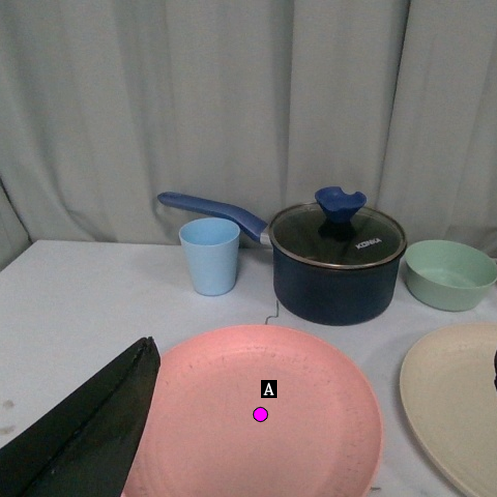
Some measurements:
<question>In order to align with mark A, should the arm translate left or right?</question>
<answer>left</answer>
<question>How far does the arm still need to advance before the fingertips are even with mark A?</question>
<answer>about 0.18 metres</answer>
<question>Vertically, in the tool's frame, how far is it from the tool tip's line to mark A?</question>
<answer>down 0.26 metres</answer>
